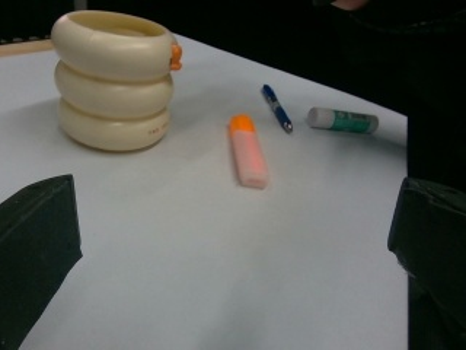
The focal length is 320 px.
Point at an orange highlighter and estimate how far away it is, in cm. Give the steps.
Pixel: (252, 169)
Edges: (233, 155), (261, 148)
Size in pixels = √((261 - 233)² + (155 - 148)²) = 29 px
Real size ≈ 2.8 cm
Distance from the camera = focal length · real size / size in pixels = 320 · 2.8 / 29 = 30.9 cm
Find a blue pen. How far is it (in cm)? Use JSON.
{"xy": [267, 91], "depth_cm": 47.9}
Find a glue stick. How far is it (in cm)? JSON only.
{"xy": [325, 118], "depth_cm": 40.8}
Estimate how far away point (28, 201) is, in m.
0.07
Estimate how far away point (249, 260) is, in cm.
21.5
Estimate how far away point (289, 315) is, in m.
0.19
